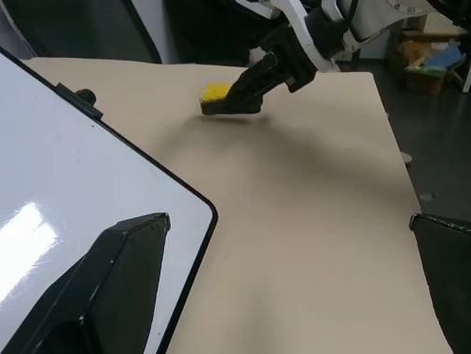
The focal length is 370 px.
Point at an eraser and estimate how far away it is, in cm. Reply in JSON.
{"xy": [215, 92], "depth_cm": 42.6}
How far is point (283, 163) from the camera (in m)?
0.342
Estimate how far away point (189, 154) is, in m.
0.352
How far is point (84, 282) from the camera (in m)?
0.063
